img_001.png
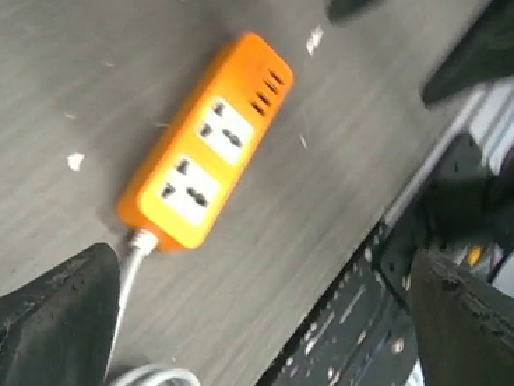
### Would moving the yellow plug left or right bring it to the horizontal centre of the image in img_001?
right

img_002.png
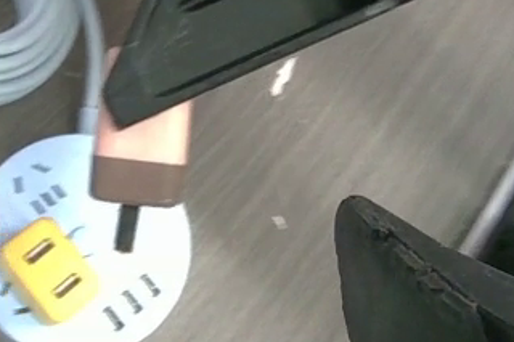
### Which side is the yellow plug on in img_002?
left

